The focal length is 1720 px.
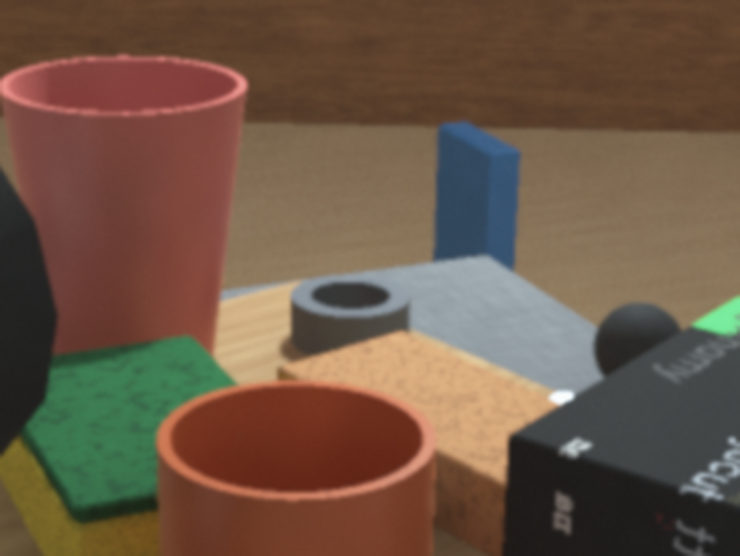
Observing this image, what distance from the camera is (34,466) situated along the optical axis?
0.516 m

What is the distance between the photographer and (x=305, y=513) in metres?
0.383

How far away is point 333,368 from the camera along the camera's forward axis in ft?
1.954

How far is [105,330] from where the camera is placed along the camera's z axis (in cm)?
63.0

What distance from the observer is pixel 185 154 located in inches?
23.90

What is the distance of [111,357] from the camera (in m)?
0.576

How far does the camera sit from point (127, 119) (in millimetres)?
593
